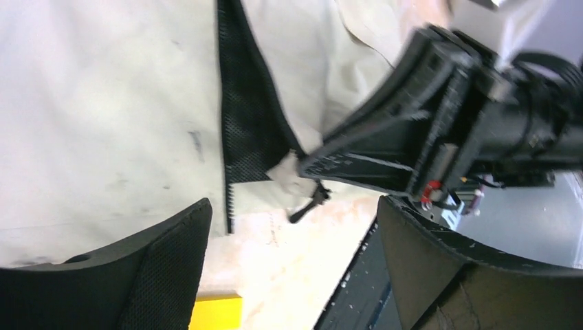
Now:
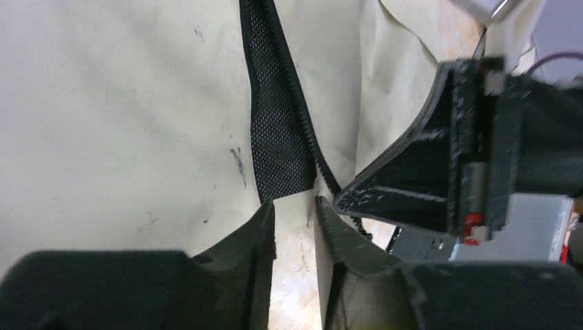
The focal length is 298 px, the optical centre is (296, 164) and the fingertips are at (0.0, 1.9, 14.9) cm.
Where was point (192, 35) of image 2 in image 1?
[172, 44]
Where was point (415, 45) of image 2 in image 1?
[381, 61]
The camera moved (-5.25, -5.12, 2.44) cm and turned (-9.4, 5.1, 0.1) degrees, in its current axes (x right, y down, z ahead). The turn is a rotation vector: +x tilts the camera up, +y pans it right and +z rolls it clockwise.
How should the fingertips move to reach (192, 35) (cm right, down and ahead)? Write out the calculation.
Match in image 1: (172, 44)
Lens distortion: small
Corrected for the turn = (172, 44) rotated by (9.4, -5.1, -0.1) degrees = (126, -24)
Parallax in x = 126 − 192 = -66 px
Pixels from centre = 126 − 296 = -170 px
Depth = (focal length × move right − pixels from centre × move ahead) / parallax = (298 × (-5.25) − (-170) × 2.44) / (-66) = (-1564.5 − (-414.8)) / (-66) = -1149.7 / (-66) = 17.4 cm
Right of the camera = (x − centre x) × depth / focal length = (192 − 296) × 17.4 / 298 = -6.1 cm
Down from the camera = (y − centre y) × depth / focal length = (35 − 164) × 17.4 / 298 = -7.5 cm
From the fingertips = (right, down, depth) − fingertips = (-6.1, -7.5, 17.4) − (0.0, 1.9, 14.9) = (-6.1, -9.4, 2.5) cm
Between the fingers? no
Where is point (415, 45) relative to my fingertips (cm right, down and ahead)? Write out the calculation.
Match in image 1: (381, 61)
Lens distortion: small
Corrected for the turn = (381, 61) rotated by (9.4, -5.1, -0.1) degrees = (358, 5)
Parallax in x = 358 − 415 = -57 px
Pixels from centre = 358 − 296 = 62 px
Depth = (focal length × move right − pixels from centre × move ahead) / parallax = (298 × (-5.25) − 62 × 2.44) / (-57) = (-1564.5 − 151.28) / (-57) = -1715.78 / (-57) = 30.1 cm
Right of the camera ≈ 12.1 cm
Down from the camera ≈ -12.2 cm
From the fingertips = (right, down, depth) − fingertips = (12.1, -12.2, 30.1) − (0.0, 1.9, 14.9) = (12.1, -14.1, 15.2) cm
Between the fingers? no
